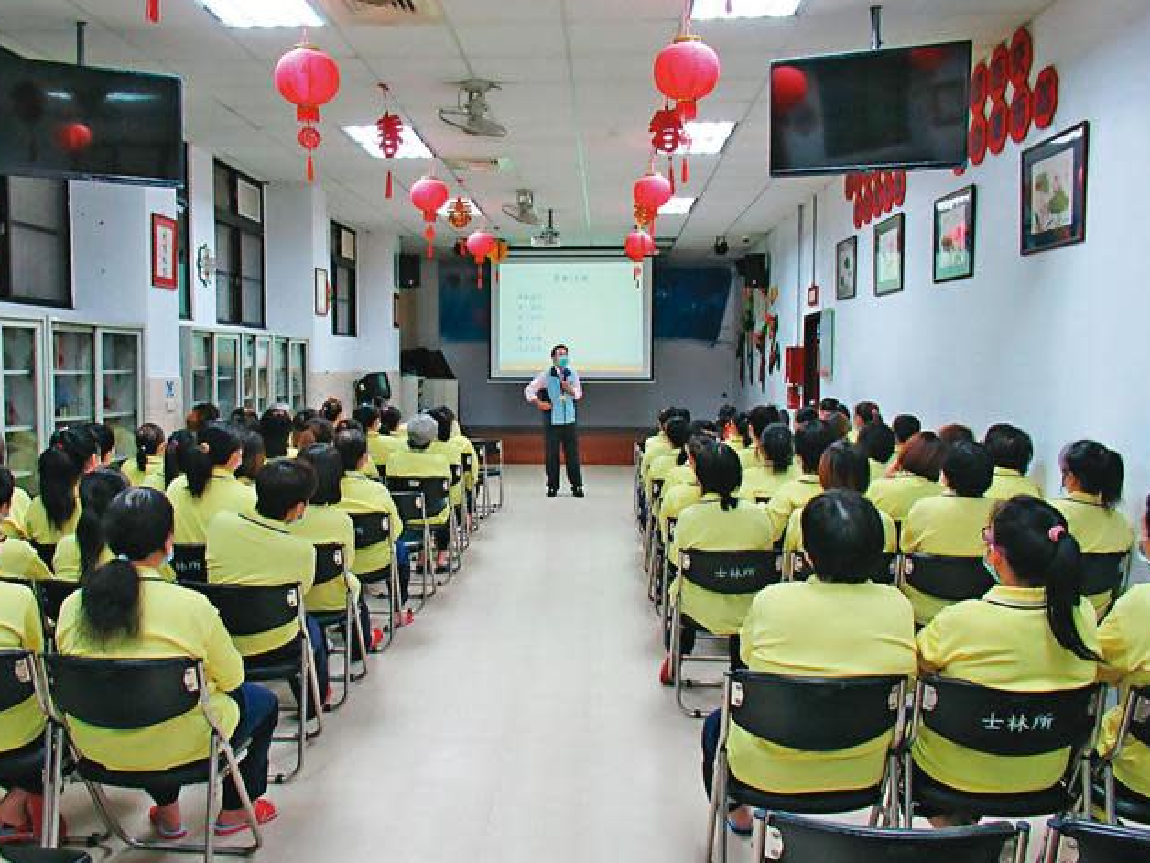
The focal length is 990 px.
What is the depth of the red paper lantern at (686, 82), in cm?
394.5
